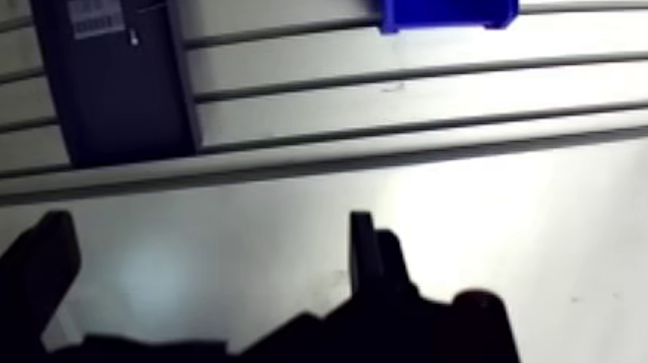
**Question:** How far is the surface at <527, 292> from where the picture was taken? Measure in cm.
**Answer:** 57.8 cm, roughly.

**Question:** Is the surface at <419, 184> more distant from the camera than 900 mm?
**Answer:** No

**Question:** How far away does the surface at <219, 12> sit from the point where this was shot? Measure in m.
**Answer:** 0.461 m or so.

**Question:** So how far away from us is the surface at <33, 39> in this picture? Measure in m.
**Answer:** Close to 0.466 m.

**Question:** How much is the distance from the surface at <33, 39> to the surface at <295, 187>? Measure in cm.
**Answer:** Close to 28.4 cm.

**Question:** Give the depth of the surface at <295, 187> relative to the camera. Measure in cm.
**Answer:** The depth is 52.1 cm.

